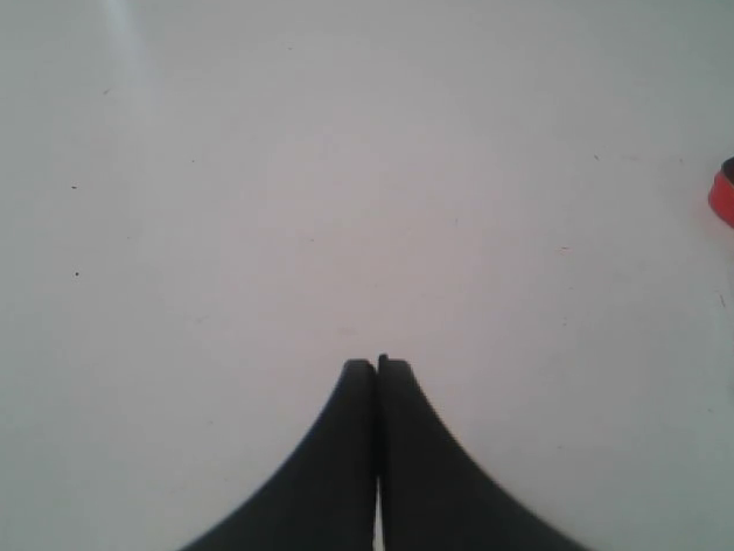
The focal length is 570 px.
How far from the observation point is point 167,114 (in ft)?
1.50

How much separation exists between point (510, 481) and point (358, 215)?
0.627 ft

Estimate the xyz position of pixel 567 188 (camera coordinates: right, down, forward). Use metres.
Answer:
(0.141, -0.061, 0.401)

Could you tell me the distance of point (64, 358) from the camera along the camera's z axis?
28.9 centimetres

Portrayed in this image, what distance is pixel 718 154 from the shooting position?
431 millimetres

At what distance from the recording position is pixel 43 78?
48.9 cm

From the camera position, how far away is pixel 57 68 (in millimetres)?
503

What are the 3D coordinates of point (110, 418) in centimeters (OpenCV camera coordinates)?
(-11.6, 6.4, 26.6)

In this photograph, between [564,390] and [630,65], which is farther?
[630,65]

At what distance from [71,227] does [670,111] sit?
0.46m

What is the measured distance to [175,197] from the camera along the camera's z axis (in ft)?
1.26

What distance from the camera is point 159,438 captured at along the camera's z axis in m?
0.26

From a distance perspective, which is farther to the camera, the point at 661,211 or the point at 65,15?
the point at 65,15

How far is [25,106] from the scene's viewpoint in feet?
1.50

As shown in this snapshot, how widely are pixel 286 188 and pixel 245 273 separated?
0.281 ft

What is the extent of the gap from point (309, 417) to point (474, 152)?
0.845 ft

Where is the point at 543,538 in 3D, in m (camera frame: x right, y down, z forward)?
(0.019, 0.028, 0.063)

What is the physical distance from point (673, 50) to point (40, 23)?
62.1 centimetres

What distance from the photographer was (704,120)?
465mm

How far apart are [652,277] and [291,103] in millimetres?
304

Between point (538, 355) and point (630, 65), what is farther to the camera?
point (630, 65)

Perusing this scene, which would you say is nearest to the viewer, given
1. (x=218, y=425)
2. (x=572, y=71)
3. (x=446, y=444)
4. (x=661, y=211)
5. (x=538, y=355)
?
(x=446, y=444)

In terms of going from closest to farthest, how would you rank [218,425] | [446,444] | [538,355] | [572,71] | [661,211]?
1. [446,444]
2. [218,425]
3. [538,355]
4. [661,211]
5. [572,71]
